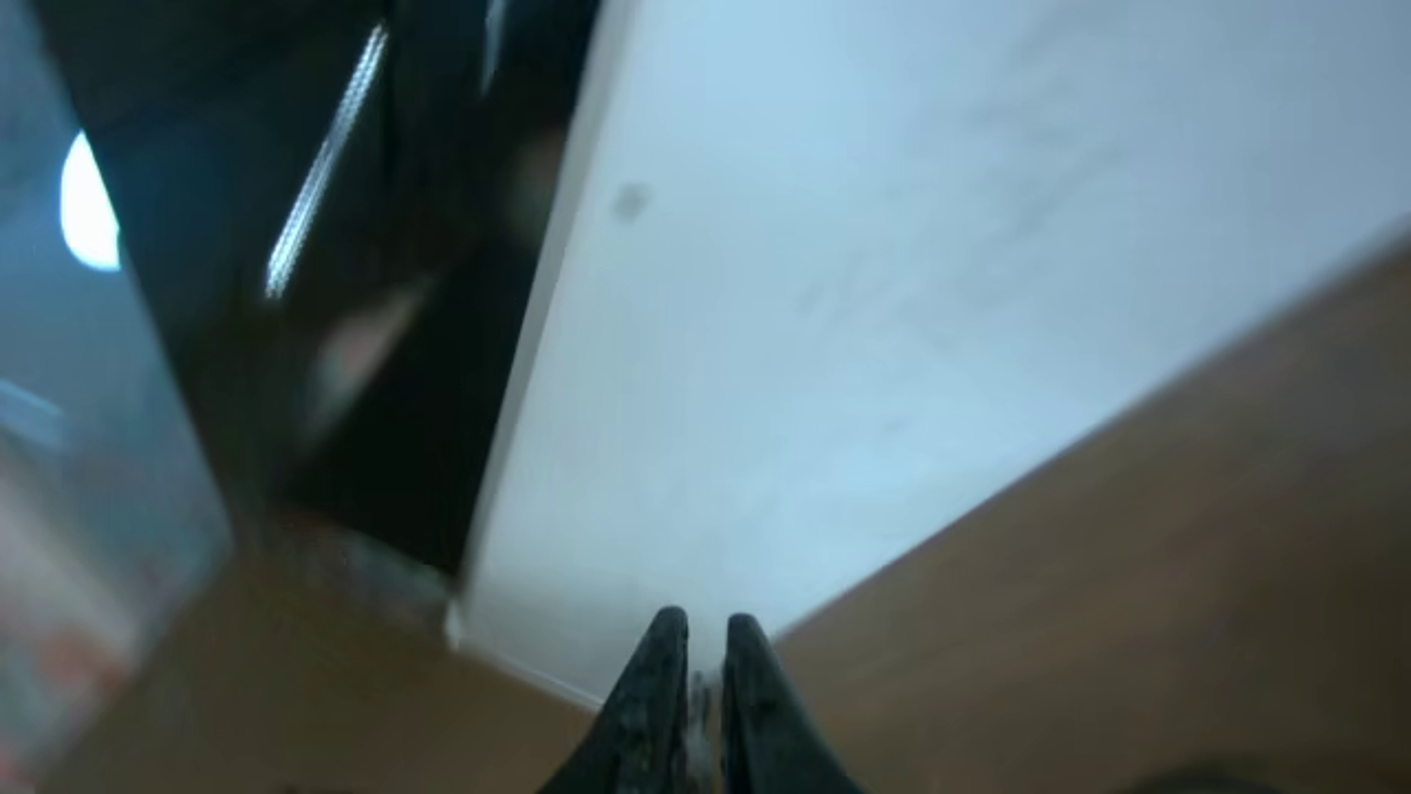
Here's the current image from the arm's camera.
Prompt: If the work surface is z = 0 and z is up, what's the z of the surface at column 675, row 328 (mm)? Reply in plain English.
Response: Its height is 270 mm.

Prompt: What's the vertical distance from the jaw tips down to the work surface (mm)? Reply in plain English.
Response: The tips are 258 mm up.

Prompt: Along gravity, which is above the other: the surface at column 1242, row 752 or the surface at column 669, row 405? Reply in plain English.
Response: It's the surface at column 669, row 405.

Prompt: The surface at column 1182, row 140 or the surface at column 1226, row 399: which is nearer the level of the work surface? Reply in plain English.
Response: The surface at column 1226, row 399 is lower.

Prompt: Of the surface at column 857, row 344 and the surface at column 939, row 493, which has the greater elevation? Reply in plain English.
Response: It's the surface at column 857, row 344.

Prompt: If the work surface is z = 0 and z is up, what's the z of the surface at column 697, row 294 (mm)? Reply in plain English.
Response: Its height is 268 mm.

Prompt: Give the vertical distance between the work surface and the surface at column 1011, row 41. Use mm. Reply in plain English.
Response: Its height is 200 mm.

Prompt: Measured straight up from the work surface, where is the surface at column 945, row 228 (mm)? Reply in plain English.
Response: It's 164 mm up.

